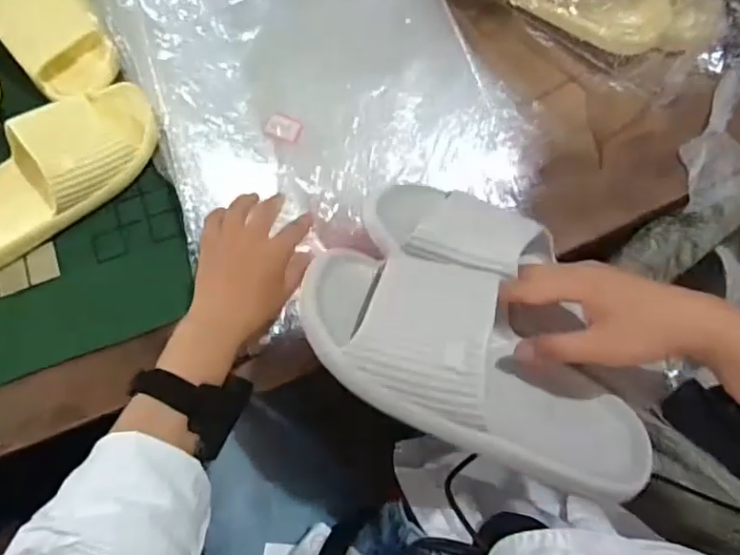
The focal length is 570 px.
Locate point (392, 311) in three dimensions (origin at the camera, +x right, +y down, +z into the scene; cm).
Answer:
(1.4, 2.2, 36.6)

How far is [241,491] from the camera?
542 mm

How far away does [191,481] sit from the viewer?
38.5cm

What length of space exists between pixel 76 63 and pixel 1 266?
0.778 feet

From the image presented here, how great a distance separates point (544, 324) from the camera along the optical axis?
16.54 inches

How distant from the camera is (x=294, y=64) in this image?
56.5cm

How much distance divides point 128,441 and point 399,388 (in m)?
0.183

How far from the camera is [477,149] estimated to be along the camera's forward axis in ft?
1.738

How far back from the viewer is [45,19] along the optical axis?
2.068 feet

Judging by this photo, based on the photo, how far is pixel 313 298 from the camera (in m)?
0.378

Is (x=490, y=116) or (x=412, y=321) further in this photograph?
(x=490, y=116)

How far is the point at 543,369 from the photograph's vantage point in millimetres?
412

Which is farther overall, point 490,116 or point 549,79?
point 549,79

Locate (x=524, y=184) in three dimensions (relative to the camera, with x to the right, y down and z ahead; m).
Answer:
(0.146, -0.088, 0.537)

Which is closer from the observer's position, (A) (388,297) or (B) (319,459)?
(A) (388,297)

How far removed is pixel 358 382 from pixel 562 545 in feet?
0.474

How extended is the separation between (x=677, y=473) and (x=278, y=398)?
395 millimetres

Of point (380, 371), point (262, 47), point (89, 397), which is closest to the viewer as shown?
point (380, 371)

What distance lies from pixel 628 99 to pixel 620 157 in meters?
0.062

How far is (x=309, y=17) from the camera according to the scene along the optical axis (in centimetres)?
57.6

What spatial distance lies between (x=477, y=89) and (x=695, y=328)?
29.9cm

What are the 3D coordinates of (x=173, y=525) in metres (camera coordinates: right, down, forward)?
(-0.127, 0.160, 0.366)

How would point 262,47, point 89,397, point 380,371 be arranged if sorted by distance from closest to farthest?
1. point 380,371
2. point 89,397
3. point 262,47
